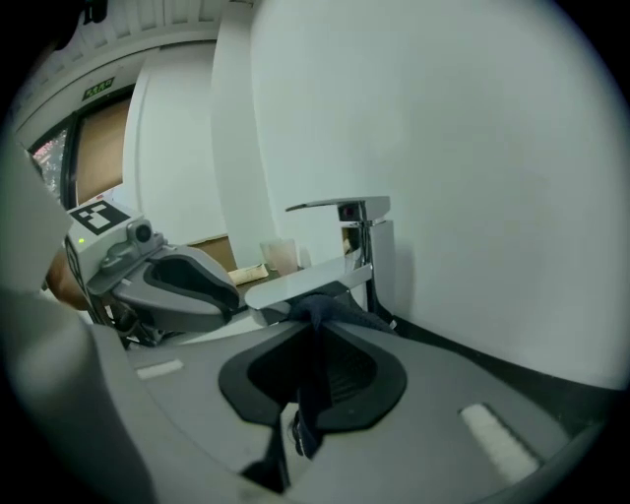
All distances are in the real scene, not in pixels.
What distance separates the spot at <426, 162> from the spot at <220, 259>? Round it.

Roughly 36 inches.

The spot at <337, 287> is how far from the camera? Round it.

Roughly 5 inches.

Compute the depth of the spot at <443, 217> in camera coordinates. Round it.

Roughly 5 inches.

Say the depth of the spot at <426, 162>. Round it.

Roughly 5 inches.

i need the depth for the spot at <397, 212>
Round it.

Roughly 7 inches.

